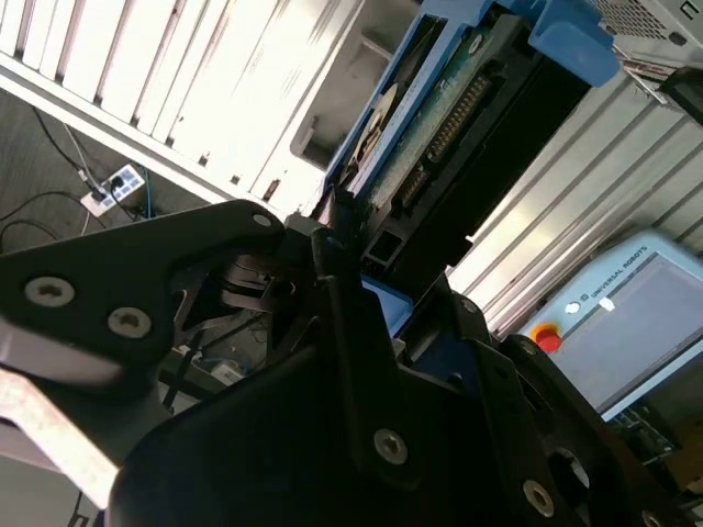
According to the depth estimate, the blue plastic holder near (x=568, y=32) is 0.09 meters from the camera.
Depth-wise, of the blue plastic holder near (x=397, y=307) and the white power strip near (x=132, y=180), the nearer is the blue plastic holder.
